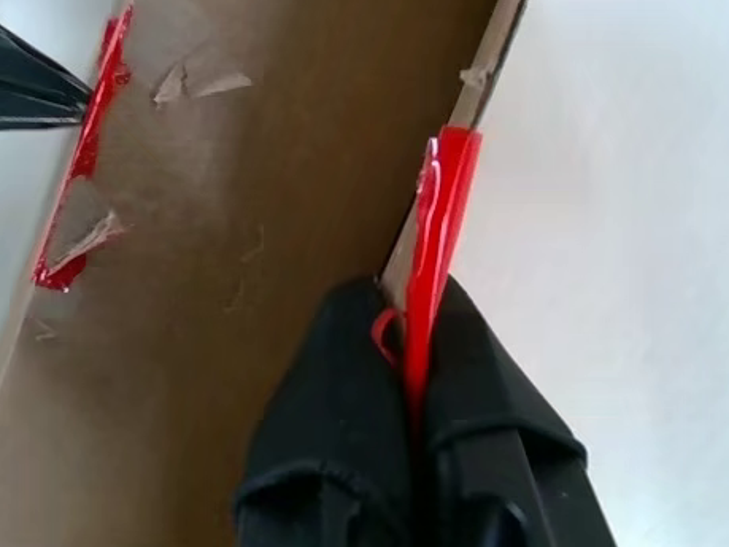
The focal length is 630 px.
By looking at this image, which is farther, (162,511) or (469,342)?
(162,511)

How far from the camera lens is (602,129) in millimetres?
177

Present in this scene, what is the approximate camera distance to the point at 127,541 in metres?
0.107

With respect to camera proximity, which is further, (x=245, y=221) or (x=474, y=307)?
(x=245, y=221)

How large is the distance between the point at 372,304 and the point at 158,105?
58 millimetres

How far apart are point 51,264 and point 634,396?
155mm

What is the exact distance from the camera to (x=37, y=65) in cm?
13.5

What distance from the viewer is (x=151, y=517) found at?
0.110m

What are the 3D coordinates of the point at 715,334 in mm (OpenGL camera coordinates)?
(96, -17, -171)

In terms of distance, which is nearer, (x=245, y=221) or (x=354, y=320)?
(x=354, y=320)

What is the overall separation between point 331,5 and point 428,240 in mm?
75

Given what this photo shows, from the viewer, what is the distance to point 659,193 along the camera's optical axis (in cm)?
17.4

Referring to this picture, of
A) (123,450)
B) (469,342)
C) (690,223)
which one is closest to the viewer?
(469,342)

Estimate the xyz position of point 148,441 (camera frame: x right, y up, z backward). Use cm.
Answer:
(-3.8, -2.9, -11.0)

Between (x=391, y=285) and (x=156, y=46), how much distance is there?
6.4 centimetres

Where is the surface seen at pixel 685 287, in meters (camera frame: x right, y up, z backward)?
(0.089, -0.004, -0.173)

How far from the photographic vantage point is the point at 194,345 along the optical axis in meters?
0.114

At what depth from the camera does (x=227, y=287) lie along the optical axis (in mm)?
118

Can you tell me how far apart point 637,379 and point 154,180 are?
14.3 centimetres

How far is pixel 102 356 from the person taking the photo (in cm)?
10.5

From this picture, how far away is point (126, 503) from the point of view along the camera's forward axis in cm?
10.8

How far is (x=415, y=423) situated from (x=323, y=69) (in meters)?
0.079

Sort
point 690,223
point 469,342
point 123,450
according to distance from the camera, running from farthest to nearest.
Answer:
1. point 690,223
2. point 123,450
3. point 469,342
